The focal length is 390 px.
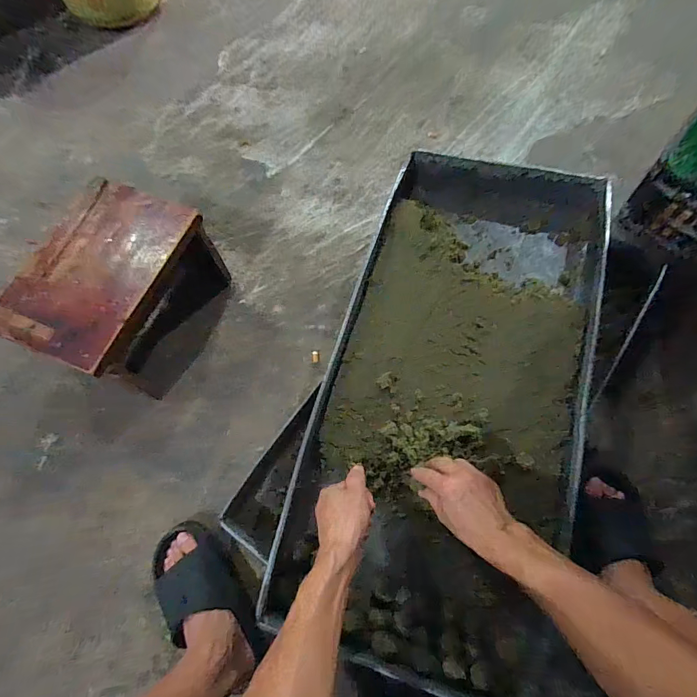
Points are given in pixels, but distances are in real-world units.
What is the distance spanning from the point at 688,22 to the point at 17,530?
2000mm

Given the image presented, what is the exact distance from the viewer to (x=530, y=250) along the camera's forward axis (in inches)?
29.23

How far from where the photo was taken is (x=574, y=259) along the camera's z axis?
0.720 m

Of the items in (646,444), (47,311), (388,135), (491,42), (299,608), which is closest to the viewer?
(299,608)

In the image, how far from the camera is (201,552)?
1.965 ft

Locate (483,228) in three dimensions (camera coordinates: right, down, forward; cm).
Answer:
(25.9, -22.5, 76.9)

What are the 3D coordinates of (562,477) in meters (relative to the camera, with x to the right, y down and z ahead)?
(0.298, 0.182, 0.526)

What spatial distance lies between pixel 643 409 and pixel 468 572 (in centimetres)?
45.3

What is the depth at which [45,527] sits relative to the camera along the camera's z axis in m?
0.672

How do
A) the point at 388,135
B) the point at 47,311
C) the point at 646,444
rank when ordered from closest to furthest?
the point at 47,311
the point at 646,444
the point at 388,135

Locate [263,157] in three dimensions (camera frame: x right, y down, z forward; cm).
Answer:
(-20.4, -45.0, 98.1)

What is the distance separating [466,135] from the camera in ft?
3.297

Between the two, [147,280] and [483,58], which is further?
[483,58]

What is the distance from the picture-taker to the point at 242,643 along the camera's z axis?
508 mm

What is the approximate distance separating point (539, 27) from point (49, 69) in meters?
1.405

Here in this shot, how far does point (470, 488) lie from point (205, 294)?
2.095ft

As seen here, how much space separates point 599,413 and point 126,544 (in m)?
0.862

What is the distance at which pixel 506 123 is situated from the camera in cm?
102.0

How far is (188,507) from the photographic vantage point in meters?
0.660

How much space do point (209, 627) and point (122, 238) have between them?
0.614 m

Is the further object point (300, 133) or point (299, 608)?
point (300, 133)

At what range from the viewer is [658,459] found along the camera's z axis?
2.229ft

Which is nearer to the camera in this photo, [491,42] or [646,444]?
[646,444]
